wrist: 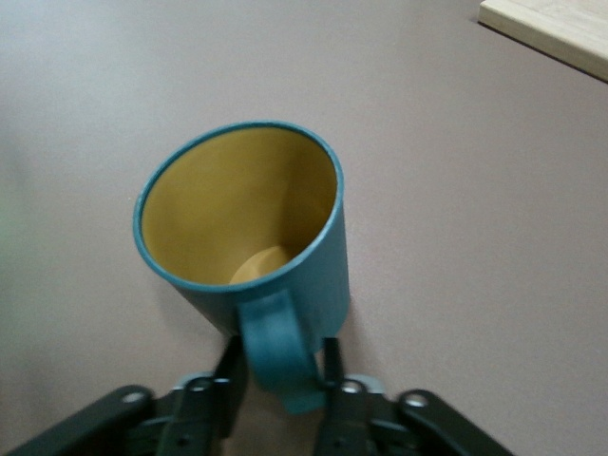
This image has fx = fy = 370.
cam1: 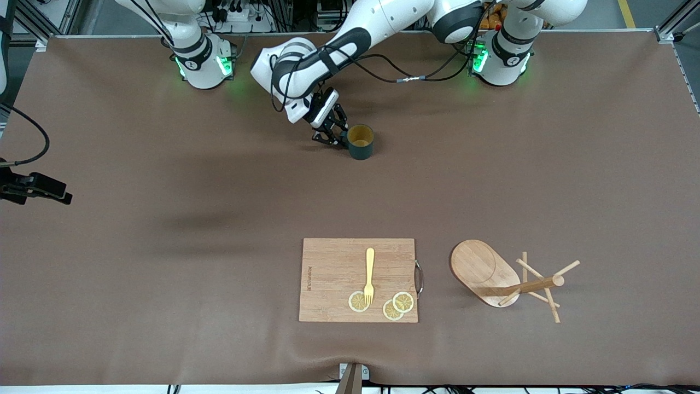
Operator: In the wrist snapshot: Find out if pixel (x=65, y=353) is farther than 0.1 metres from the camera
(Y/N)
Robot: Y
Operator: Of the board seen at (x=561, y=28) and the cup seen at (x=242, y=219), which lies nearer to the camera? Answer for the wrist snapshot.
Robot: The nearer one is the cup.
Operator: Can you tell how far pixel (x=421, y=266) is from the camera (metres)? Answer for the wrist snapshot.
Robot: 0.216 metres.
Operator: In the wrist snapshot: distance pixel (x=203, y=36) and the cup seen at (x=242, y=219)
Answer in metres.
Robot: ~0.339 metres
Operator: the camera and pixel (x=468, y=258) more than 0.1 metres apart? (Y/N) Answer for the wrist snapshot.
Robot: Y
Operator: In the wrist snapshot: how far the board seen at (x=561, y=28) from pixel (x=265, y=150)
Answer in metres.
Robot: Roughly 0.307 metres.
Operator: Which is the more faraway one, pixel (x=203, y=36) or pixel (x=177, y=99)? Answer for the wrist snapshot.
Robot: Pixel (x=203, y=36) is farther.
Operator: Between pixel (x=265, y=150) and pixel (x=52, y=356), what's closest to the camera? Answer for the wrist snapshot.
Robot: It's pixel (x=265, y=150).
